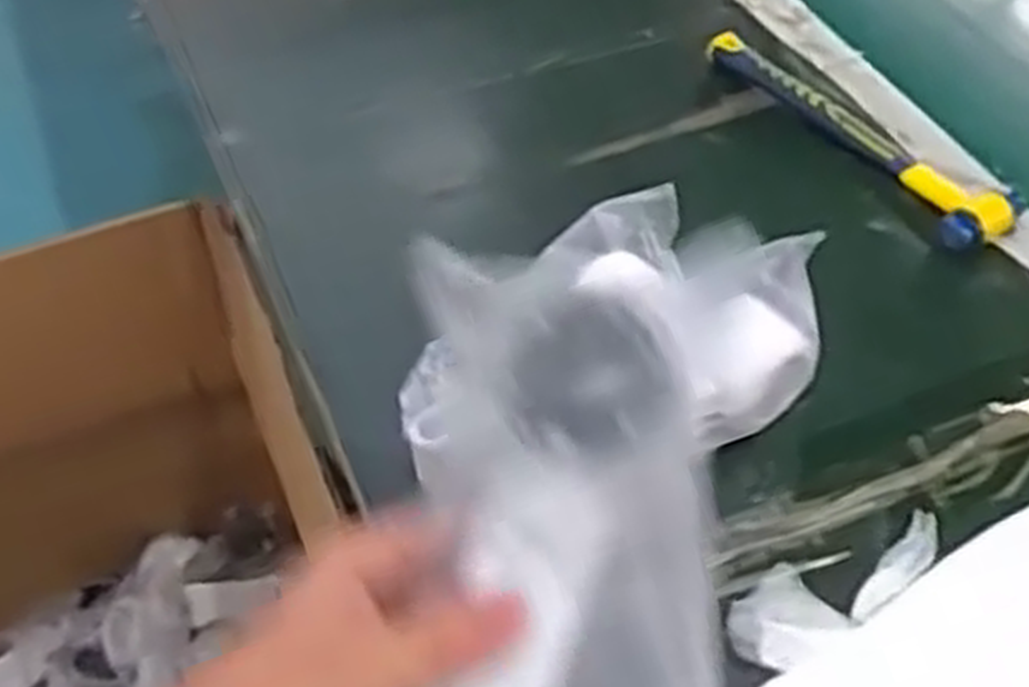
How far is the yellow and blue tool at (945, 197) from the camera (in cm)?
81.1
